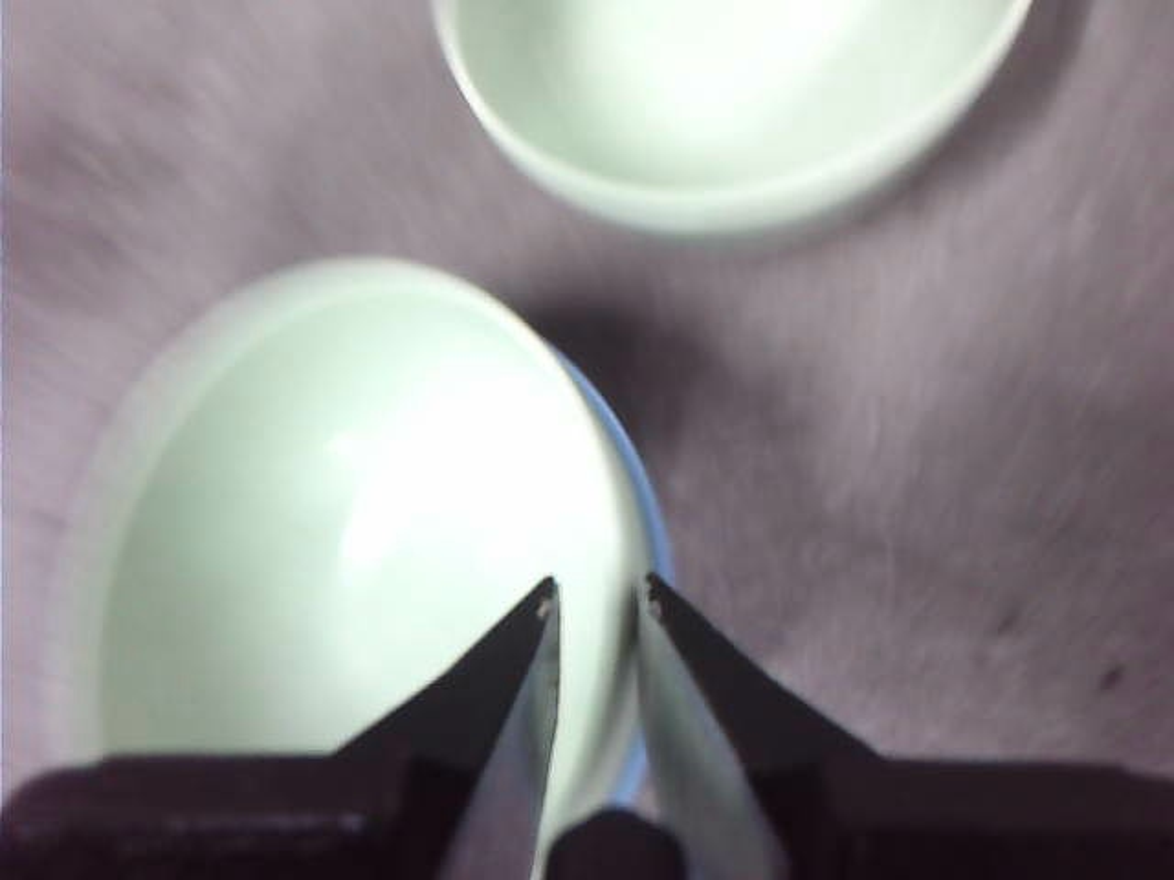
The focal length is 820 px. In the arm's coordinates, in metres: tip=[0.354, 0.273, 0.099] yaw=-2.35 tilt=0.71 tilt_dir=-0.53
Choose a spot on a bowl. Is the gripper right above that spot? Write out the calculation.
Bowl: pixel (679, 118)
Where the gripper would land: (614, 605)
Error right in the picture: about 0.008 m
Error up in the picture: about 0.143 m
Picture right, in the arm's axes = (cos(yaw), sin(yaw)) = (cos(-2.35), sin(-2.35)) = (-0.703, -0.711)
Picture up, in the arm's axes = (-sin(yaw), cos(yaw)) = (0.711, -0.703)
Move = error right * picture right + error up * picture up = 0.008 * (-0.703, -0.711) + 0.143 * (0.711, -0.703) = (0.096, -0.106) m
Target = tip + move = (0.354, 0.273) + (0.096, -0.106) = (0.450, 0.167) m
Distance to move = sqrt(0.096^2 + (-0.106)^2) = 0.143 m
Lined up (within 0.02 m)? 0.143 >= 0.02, so no
